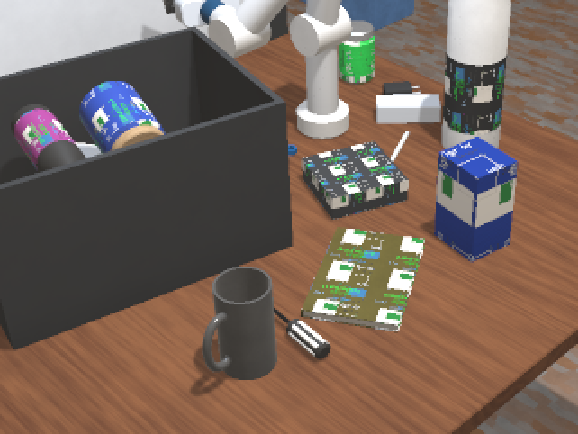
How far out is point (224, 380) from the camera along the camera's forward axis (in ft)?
3.847

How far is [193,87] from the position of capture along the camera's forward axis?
1474 millimetres

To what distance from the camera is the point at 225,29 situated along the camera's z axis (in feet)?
4.859

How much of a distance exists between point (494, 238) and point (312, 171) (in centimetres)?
28.2

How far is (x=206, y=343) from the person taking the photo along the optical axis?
111.0 cm

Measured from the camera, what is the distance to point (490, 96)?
1480 mm

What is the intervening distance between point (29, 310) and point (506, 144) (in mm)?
760

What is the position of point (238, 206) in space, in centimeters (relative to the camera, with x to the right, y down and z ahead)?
(-6.3, -1.4, 129.3)

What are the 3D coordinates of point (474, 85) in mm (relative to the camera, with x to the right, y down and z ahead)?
(268, -190, 1466)

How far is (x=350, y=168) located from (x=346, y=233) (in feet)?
0.408

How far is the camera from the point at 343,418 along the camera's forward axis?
111.6 cm

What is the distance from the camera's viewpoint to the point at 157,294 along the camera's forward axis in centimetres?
129.8

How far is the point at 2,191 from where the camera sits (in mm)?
1117

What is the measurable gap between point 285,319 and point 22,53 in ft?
2.672
